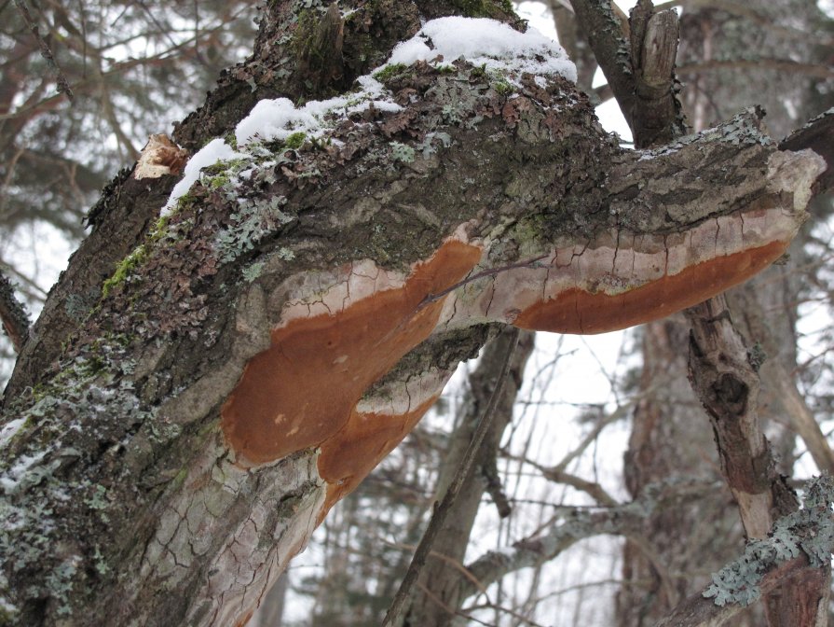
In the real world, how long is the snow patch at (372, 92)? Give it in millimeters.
206 millimetres or so.
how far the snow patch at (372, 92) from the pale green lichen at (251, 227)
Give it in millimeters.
I get 94 millimetres.
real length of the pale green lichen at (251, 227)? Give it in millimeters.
Roughly 39 millimetres at its longest.
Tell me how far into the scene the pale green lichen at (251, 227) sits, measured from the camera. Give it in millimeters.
Roughly 443 millimetres from the viewpoint.
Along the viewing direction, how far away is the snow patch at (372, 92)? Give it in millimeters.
The depth is 481 millimetres.
